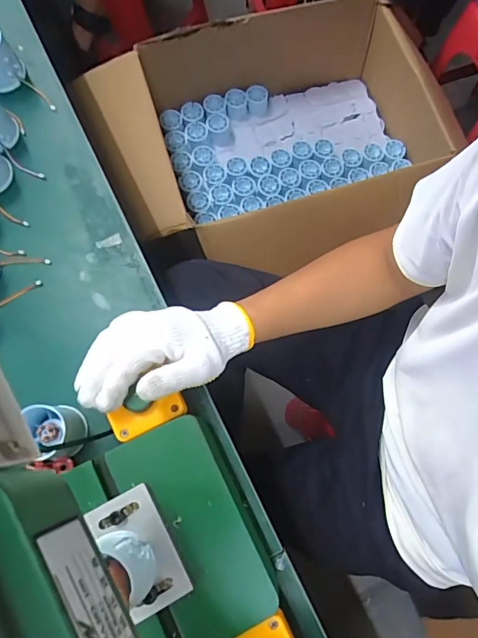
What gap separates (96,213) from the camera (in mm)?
552

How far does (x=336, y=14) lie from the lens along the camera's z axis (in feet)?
3.331

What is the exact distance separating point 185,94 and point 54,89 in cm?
63.6

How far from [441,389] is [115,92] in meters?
0.916

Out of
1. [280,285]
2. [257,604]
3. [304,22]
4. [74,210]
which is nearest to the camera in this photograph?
[257,604]

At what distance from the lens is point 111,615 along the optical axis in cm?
15.0

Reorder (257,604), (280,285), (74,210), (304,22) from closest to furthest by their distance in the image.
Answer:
(257,604)
(280,285)
(74,210)
(304,22)

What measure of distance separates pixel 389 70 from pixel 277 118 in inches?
11.92

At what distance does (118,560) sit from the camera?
297 millimetres

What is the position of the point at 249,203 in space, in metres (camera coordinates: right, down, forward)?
(0.033, -0.273, 1.073)

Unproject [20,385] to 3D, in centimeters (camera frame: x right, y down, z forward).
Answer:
(-22.4, 7.2, 49.4)

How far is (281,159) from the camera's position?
3.634 ft

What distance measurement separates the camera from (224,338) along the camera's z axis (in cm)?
45.8

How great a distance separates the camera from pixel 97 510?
1.279 ft

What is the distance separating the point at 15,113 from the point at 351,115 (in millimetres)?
887

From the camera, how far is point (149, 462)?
413 millimetres

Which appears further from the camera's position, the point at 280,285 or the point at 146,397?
the point at 280,285

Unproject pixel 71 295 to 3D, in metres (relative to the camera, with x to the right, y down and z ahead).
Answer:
(-0.183, -0.025, 0.525)

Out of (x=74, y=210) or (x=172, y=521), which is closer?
(x=172, y=521)

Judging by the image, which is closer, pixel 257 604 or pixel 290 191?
pixel 257 604

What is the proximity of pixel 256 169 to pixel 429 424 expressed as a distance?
81.7 centimetres

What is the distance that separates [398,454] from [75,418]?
0.377 meters

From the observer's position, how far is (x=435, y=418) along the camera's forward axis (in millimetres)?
452
